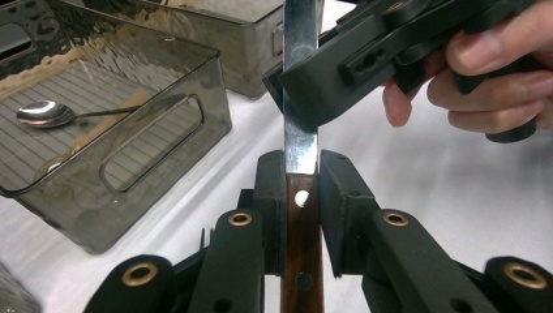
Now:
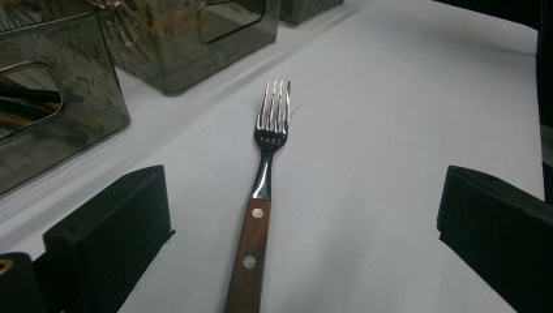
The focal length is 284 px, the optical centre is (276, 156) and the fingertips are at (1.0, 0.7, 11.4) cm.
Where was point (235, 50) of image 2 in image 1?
[183, 159]
